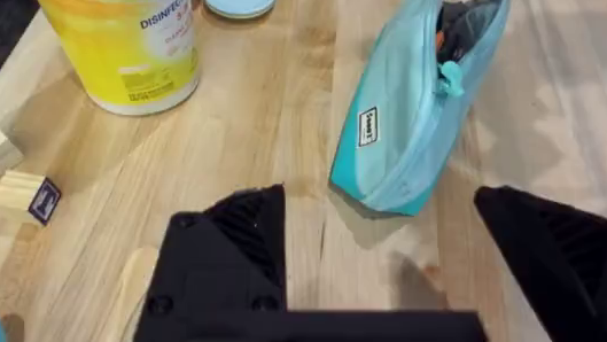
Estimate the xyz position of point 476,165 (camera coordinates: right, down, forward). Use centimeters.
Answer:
(15.2, -0.5, 37.4)

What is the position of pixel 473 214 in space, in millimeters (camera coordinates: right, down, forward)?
(139, 35, 348)

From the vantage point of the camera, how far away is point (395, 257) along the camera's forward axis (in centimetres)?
32.3

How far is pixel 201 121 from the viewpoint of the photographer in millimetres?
372

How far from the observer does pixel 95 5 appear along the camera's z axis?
265mm

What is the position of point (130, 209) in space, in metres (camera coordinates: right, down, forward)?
(-0.136, 0.030, 0.323)

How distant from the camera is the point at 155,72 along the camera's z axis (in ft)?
1.084

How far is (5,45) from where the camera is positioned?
1530 millimetres

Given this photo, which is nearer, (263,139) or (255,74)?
(263,139)

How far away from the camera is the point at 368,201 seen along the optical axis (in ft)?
1.027

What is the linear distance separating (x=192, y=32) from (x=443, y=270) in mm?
278

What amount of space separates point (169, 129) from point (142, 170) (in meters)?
0.046

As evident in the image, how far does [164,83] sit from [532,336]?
33.9cm

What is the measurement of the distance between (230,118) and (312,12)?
171 mm

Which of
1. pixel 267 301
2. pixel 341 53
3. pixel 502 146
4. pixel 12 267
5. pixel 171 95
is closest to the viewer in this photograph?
pixel 267 301

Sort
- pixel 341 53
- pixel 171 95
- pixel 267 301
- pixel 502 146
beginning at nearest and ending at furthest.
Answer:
pixel 267 301 → pixel 171 95 → pixel 502 146 → pixel 341 53

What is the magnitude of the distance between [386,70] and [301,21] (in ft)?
0.507

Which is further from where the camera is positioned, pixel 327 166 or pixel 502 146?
pixel 502 146

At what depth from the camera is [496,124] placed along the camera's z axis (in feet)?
1.312

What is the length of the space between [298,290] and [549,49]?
380 millimetres

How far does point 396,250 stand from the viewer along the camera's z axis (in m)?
0.326

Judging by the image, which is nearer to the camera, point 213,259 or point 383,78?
point 213,259

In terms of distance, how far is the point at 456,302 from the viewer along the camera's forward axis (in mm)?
310
